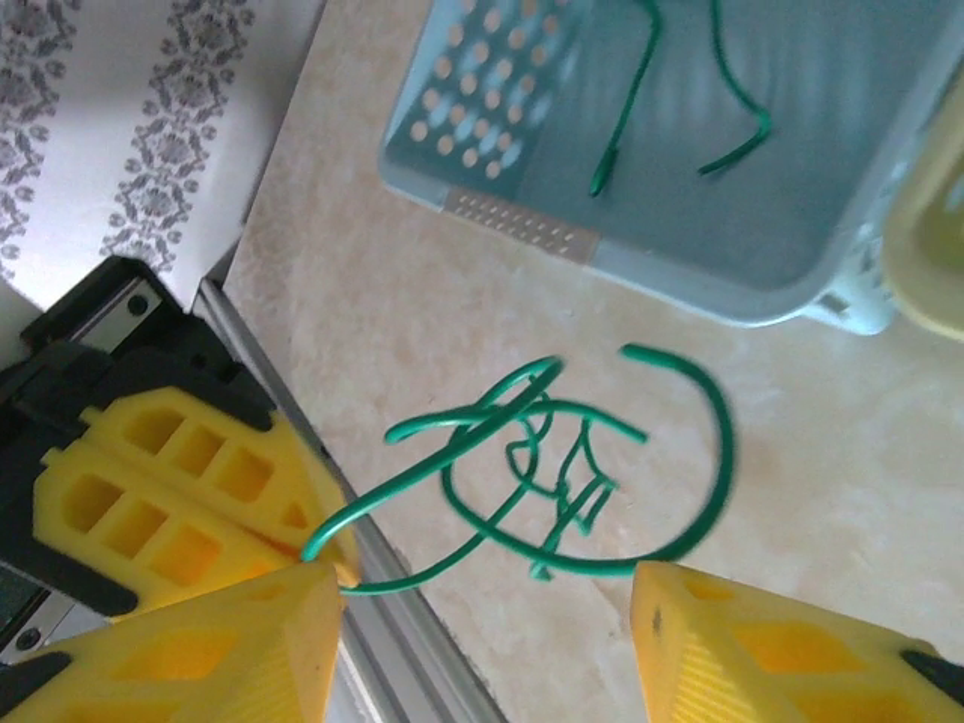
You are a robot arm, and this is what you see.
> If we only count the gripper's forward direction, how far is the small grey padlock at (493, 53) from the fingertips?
Not in this picture.
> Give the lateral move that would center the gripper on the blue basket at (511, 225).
Right 1.0 cm.
